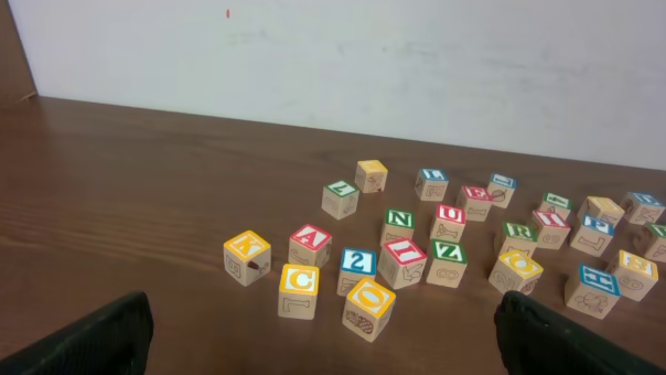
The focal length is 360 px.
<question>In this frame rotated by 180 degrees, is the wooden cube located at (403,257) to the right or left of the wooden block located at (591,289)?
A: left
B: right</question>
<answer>B</answer>
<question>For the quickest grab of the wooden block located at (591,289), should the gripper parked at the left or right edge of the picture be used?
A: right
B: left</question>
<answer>A</answer>
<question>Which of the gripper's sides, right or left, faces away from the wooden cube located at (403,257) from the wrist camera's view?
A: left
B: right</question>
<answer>A</answer>
